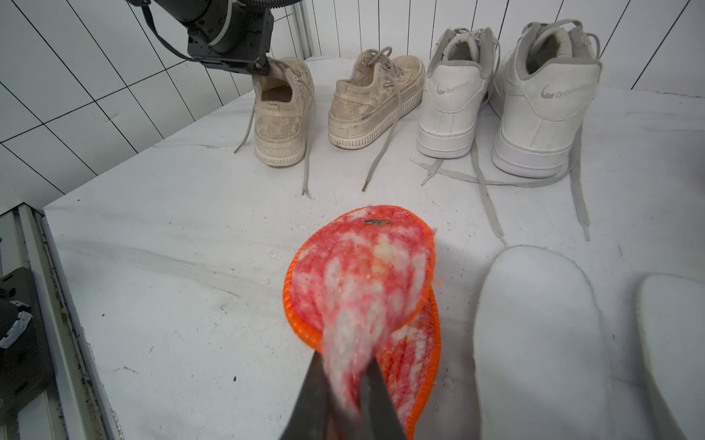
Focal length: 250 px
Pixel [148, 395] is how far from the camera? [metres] About 0.210 metres.
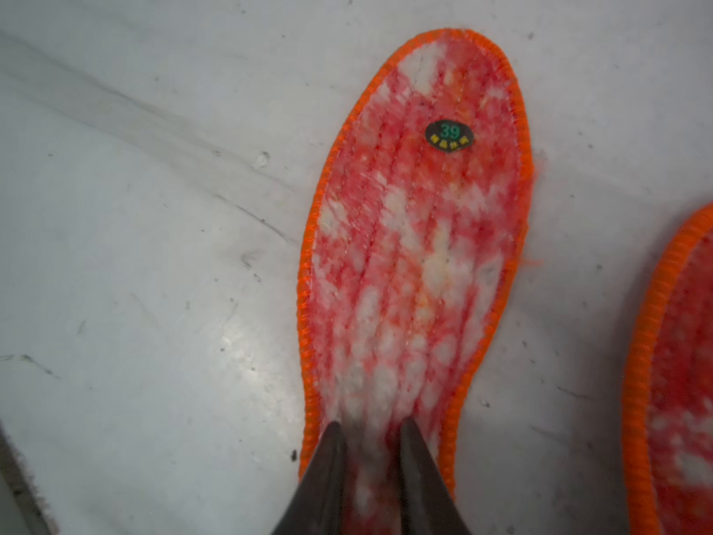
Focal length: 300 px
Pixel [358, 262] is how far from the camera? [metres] About 0.102 metres.
